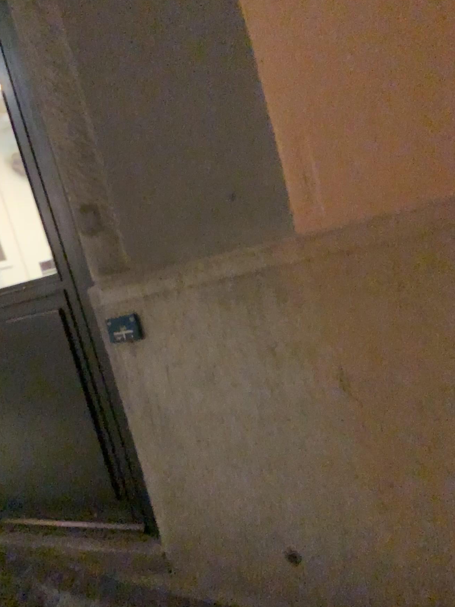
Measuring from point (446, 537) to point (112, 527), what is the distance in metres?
1.06

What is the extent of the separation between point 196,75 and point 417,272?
66cm

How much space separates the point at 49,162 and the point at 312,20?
0.81 meters

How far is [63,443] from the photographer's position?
1.85m

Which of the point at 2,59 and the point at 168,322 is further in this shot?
the point at 2,59

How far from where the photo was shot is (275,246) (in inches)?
50.5

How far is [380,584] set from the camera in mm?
1357

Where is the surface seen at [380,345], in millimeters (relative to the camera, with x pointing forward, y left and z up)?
(1220, -331, -92)

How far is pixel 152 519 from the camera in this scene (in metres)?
1.71

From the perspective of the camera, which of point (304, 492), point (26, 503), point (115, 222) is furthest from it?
point (26, 503)

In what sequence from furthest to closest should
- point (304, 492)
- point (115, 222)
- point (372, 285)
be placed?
point (115, 222), point (304, 492), point (372, 285)

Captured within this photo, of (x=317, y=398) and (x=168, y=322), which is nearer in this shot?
(x=317, y=398)

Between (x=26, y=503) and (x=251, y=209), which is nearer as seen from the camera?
(x=251, y=209)

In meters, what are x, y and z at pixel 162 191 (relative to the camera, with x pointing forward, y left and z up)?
(1.41, 0.16, 0.28)

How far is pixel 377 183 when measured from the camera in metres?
1.16

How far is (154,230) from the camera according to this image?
1446 mm

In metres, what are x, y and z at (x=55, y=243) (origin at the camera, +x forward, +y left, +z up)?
(1.66, 0.51, 0.18)

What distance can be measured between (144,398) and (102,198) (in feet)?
1.83

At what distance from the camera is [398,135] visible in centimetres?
112

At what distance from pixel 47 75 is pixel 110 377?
85 cm

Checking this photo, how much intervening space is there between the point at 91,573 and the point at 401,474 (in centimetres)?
110

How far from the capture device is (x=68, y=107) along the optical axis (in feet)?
4.89

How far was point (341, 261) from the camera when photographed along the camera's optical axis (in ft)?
3.99
